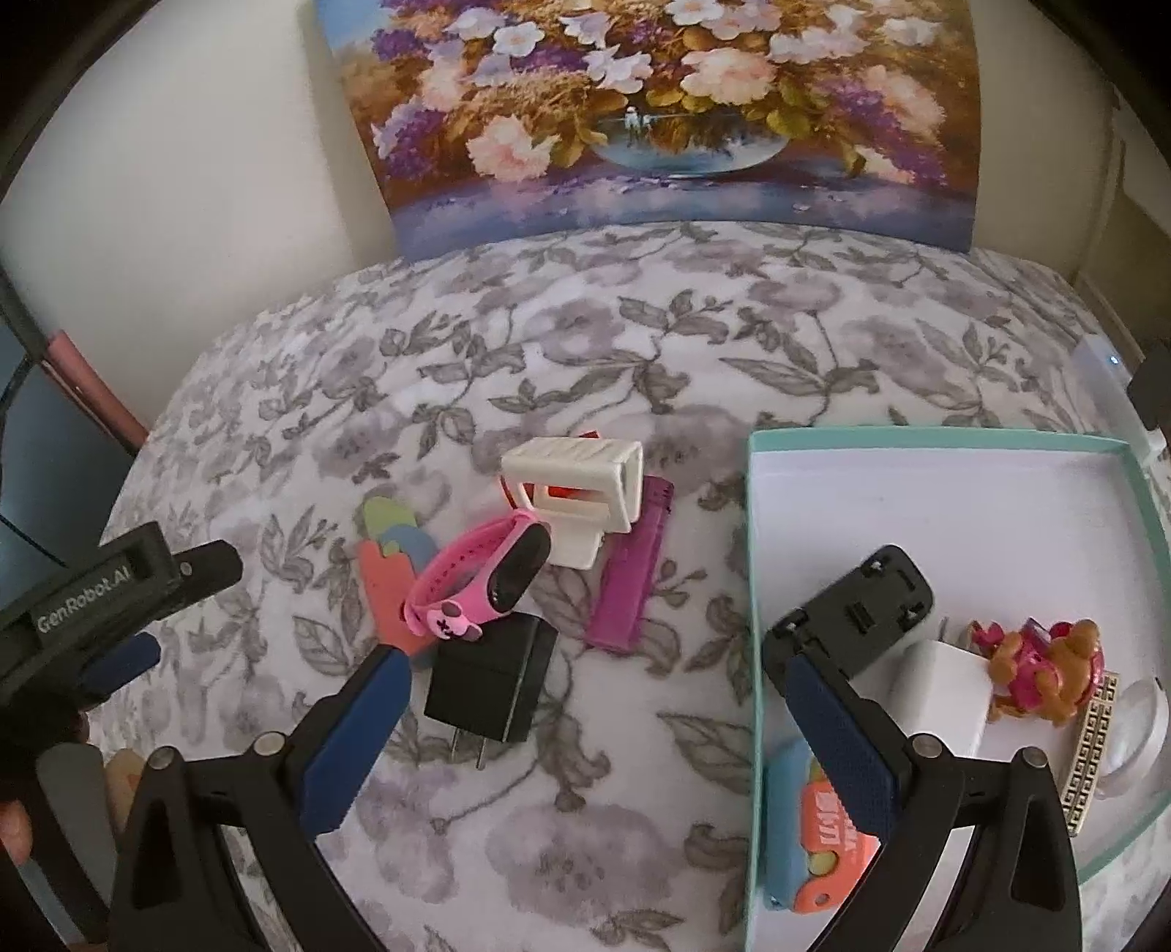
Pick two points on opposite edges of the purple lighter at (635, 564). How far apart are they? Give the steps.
Real span ≈ 2.1 cm
Edge pixels: (607, 557), (654, 569)
Apparent span = √((654 − 607)² + (569 − 557)²) = 49 px
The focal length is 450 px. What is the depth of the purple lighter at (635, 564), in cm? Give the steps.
Distance = focal length × real span / apparent span = 450 × 2.1 / 49 = 19.3 cm
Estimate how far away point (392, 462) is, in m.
0.261
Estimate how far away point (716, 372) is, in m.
0.241
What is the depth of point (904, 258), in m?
0.272
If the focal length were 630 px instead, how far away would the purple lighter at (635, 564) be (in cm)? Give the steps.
Distance = focal length × real span / apparent span = 630 × 2.1 / 49 = 27.0 cm
